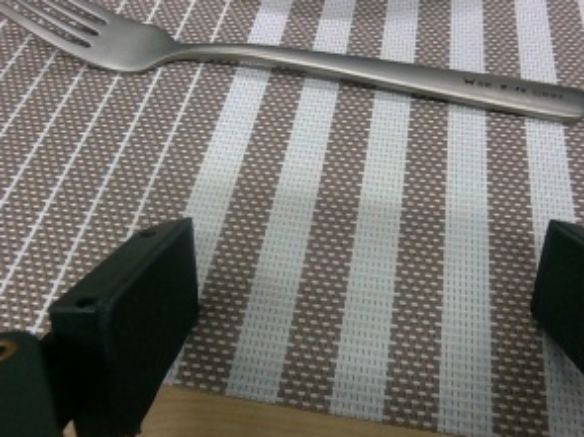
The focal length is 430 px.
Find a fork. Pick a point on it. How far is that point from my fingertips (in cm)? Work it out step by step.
Where the fingertips would meet: pixel (356, 250), depth ≈ 11.2 cm
Fork: pixel (119, 44), depth ≈ 14.1 cm
Forward = object depth − fingertip depth = 14.1 − 11.2 = 2.9 cm
Right of the fingertips ≈ -7.5 cm
Down from the fingertips ≈ -6.6 cm
Distance = √(forward² + right² + down²) = √(2.9² + (-7.5)² + (-6.6)²) = 10.4 cm
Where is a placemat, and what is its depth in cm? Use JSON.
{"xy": [371, 198], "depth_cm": 11.5}
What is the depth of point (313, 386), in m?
0.09
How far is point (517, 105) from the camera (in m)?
0.13
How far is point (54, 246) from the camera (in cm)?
10.9
